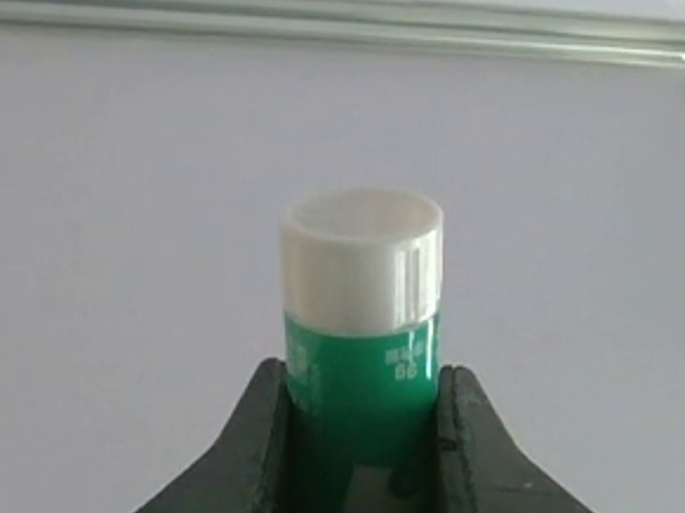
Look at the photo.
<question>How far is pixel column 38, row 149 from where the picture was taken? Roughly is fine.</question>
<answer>approx. 76 cm</answer>
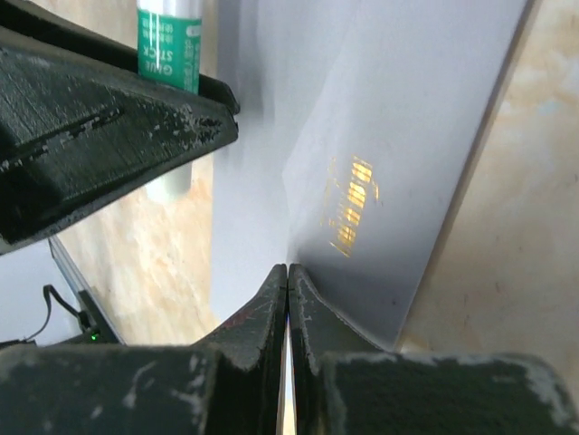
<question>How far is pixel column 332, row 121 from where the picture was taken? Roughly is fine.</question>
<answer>approx. 12 cm</answer>
